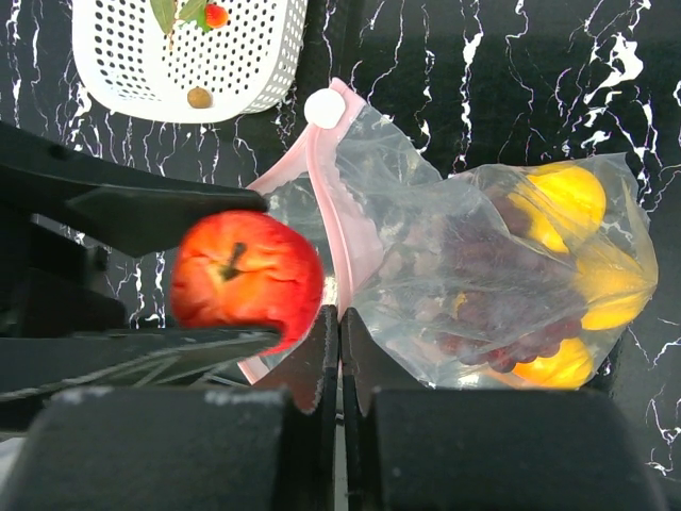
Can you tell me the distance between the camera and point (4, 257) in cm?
13.6

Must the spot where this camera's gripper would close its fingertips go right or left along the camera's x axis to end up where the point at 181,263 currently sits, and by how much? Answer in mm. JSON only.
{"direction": "left", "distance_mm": 62}

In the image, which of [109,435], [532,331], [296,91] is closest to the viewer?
[109,435]

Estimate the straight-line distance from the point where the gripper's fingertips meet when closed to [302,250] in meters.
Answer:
0.034

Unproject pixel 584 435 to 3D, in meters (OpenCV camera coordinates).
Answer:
(0.018, 0.014, 0.032)

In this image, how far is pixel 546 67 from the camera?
362mm

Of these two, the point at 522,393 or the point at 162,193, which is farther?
the point at 162,193

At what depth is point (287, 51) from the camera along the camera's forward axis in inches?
15.29

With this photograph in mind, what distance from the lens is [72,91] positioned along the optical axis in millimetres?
540

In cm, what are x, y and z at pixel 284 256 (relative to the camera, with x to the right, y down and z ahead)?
(-2.3, -0.2, 16.1)

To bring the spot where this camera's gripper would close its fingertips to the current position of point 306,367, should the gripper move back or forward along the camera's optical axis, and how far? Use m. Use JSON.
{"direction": "back", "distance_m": 0.059}

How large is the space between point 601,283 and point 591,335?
4.4 centimetres

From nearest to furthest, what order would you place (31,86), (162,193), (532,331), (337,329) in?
(337,329) → (162,193) → (532,331) → (31,86)

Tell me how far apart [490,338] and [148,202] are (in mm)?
252

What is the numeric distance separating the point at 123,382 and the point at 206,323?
3.3 centimetres

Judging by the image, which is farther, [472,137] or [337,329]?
[472,137]

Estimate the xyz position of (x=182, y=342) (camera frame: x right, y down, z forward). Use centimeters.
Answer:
(-5.6, 2.8, 14.3)

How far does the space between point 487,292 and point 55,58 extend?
2.012 ft

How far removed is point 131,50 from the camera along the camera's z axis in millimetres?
466

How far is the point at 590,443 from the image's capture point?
0.031 metres

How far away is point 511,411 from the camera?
0.033 meters

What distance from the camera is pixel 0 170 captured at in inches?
5.36

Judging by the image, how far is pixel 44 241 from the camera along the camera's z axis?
16.1cm

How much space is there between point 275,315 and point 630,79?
0.366 metres

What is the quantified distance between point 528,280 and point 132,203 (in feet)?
0.894

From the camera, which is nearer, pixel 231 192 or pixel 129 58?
pixel 231 192

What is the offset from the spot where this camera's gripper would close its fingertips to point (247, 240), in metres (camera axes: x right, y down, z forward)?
(-0.036, -0.027, 0.013)
